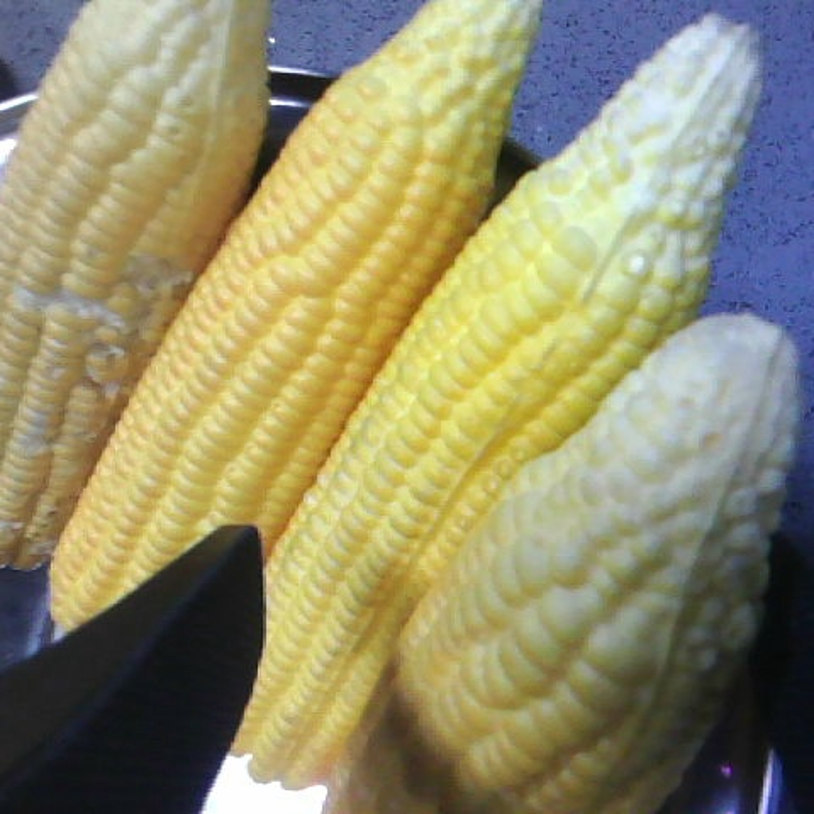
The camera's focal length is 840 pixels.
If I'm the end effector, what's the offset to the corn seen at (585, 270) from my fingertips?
11 millimeters right, 41 millimeters up and 23 millimeters forward to reach the corn seen at (585, 270).
